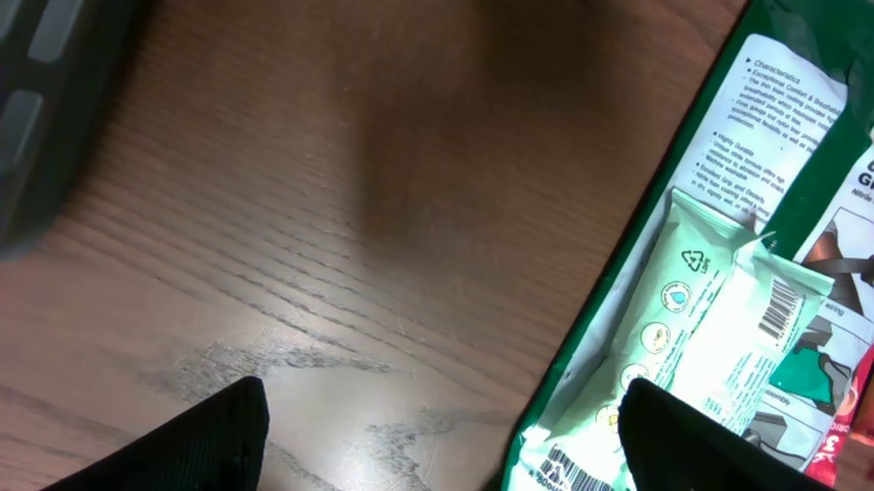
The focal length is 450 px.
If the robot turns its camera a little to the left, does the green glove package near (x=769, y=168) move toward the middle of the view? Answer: No
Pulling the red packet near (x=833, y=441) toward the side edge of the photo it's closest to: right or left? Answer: Right
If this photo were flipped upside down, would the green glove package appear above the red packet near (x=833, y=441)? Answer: No
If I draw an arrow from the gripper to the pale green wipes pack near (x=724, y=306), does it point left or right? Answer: Right
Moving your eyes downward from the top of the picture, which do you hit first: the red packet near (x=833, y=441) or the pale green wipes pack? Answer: The pale green wipes pack
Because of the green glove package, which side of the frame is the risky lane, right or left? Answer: Right
